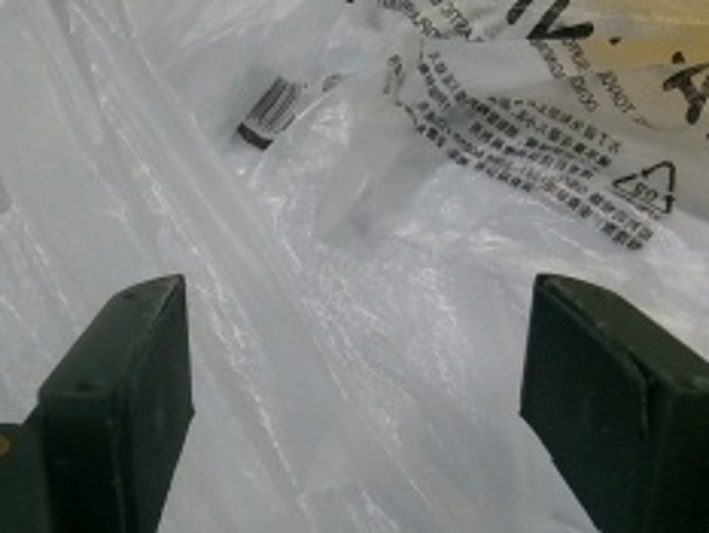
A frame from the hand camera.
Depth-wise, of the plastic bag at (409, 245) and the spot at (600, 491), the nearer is the spot at (600, 491).
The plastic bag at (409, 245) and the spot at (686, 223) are 6.9 centimeters apart.
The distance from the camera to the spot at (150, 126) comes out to 20.8 centimeters.
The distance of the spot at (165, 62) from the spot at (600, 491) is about 19.5 centimeters.
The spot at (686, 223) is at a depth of 17.0 centimeters.
